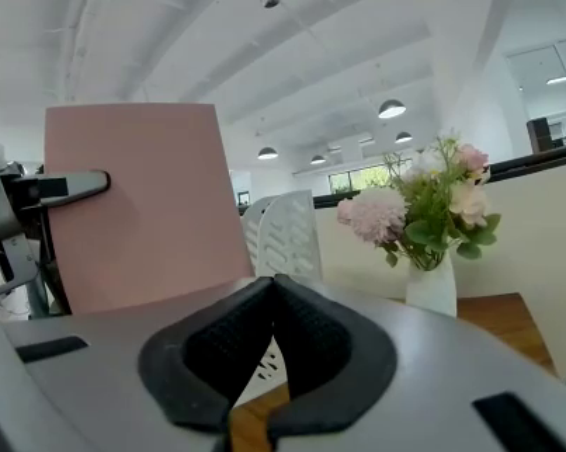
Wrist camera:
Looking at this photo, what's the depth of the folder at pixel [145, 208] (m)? Roughly 0.221 m
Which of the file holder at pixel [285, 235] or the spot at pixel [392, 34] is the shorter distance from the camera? The file holder at pixel [285, 235]
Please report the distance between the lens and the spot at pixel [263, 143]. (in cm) Roughly 555.6 cm
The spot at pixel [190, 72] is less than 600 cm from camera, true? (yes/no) Yes
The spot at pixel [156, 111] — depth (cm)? Roughly 22.1 cm
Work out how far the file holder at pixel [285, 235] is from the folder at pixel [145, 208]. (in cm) Roughly 19.5 cm
